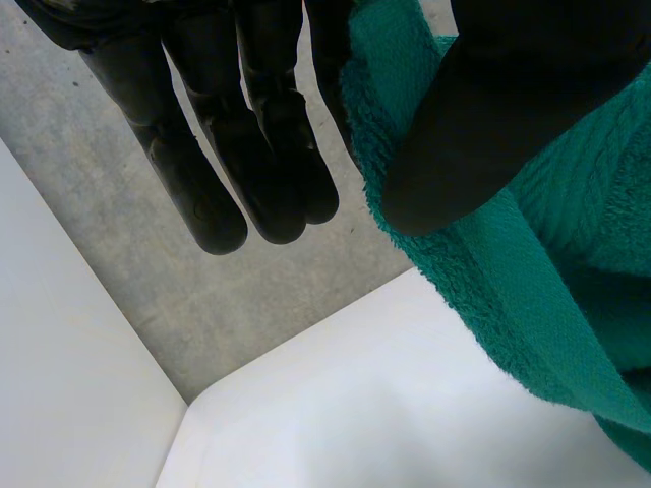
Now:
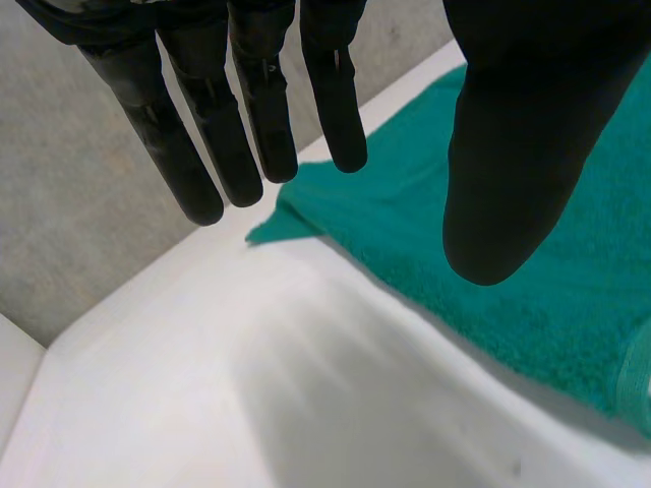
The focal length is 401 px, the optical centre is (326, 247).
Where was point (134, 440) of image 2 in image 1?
out of view
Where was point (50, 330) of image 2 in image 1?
[193, 387]
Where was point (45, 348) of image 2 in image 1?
[187, 404]
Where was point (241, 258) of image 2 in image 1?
[395, 369]
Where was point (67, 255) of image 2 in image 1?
[220, 318]
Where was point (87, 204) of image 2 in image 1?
[246, 272]
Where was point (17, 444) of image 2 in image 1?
out of view
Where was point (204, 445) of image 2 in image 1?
out of view
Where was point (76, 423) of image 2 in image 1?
out of view
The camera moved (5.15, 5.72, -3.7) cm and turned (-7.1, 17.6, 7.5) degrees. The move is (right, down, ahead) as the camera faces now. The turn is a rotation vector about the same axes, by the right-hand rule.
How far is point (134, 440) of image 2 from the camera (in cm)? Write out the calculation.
Match in image 1: out of view, so can't triangulate
Depth: about 29.1 cm
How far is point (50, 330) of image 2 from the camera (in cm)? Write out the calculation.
Match in image 1: (193, 387)
Lens distortion: small
Without the rotation = (193, 387) rotated by (7.1, -17.6, -7.5) degrees = (65, 377)
Parallax in y = 377 - 330 = 47 px
Pixels from centre = 377 - 247 = 130 px
Depth = (focal length * move down - pixels from centre * move ahead) / parallax = (401 * 5.72 - 130 * (-3.7)) / 47 = (2293.72 - (-481)) / 47 = 2774.72 / 47 = 59.0 cm
